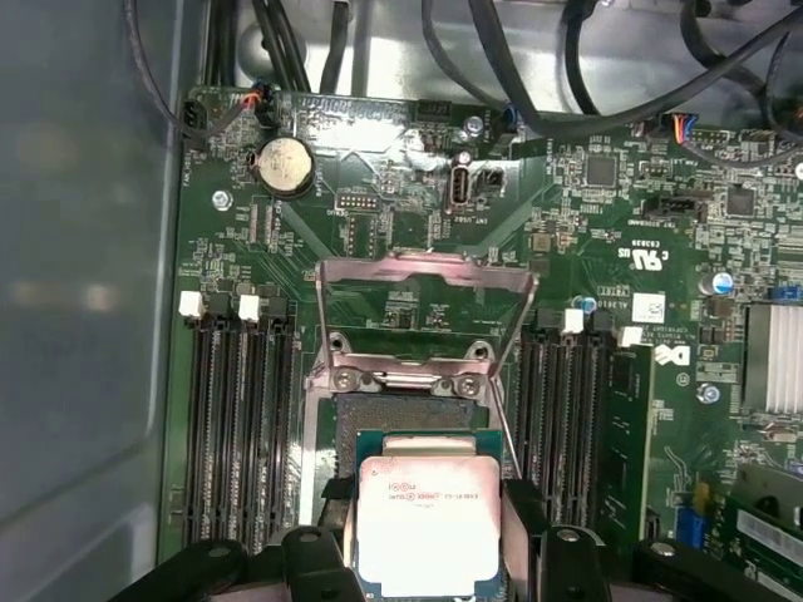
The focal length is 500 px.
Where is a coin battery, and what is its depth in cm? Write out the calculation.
Location: (285, 164)
Edge pixels: (268, 143), (304, 190)
Span in pixels = √((304 − 268)² + (190 − 143)²) = 59 px
Physical span ≈ 2.2 cm
Depth = focal length × physical span / span in pixels = 500 × 2.2 / 59 = 18.6 cm
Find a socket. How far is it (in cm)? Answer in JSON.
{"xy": [404, 420], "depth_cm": 18.7}
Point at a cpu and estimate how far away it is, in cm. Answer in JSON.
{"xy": [429, 528], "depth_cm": 14.4}
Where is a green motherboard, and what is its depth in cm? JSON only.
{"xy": [378, 213], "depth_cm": 19.3}
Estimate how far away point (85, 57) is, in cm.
12.8
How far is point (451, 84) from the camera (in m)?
0.207
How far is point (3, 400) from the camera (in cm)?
10.8
